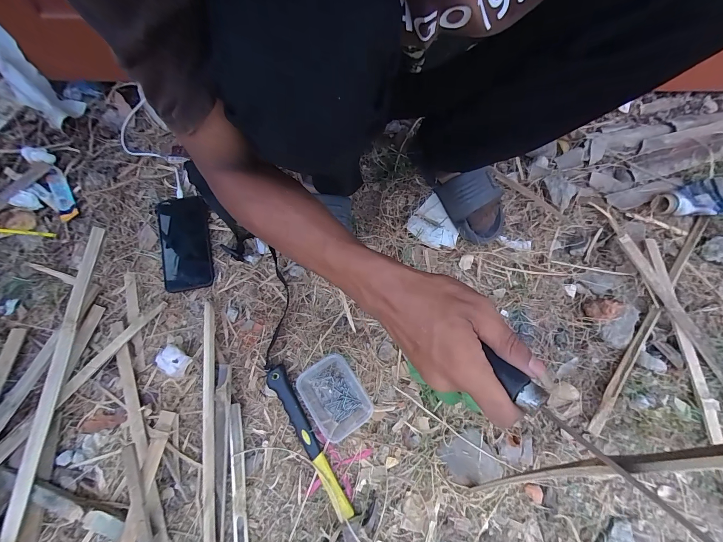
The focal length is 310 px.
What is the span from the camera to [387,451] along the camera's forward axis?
0.47 m

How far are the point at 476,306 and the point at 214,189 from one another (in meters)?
0.29

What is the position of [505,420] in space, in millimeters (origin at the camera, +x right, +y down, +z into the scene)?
(94, 98, 204)

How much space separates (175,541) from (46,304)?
0.43 m

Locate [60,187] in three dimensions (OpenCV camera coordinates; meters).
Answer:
(-0.575, -0.160, 0.596)

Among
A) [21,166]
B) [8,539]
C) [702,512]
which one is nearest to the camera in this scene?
[8,539]

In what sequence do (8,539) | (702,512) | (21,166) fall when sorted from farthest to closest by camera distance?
(21,166) > (702,512) > (8,539)

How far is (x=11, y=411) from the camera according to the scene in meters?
0.45

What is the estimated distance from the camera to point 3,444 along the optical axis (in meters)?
0.42

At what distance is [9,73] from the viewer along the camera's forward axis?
1.862 feet

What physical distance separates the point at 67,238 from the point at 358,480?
0.64m

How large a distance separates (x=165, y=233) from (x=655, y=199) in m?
0.93

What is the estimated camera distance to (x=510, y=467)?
0.48m

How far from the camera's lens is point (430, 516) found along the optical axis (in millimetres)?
437

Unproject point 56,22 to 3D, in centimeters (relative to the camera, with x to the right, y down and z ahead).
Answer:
(-59.5, -48.5, 61.0)

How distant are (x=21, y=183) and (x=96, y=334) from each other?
333 millimetres

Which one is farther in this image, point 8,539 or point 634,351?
point 634,351

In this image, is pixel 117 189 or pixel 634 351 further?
pixel 117 189

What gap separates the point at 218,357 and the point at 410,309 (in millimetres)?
399

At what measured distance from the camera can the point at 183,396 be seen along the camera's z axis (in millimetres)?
491

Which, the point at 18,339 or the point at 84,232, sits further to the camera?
the point at 84,232

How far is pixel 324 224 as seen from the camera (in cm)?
27.8

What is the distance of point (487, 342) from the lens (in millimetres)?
219
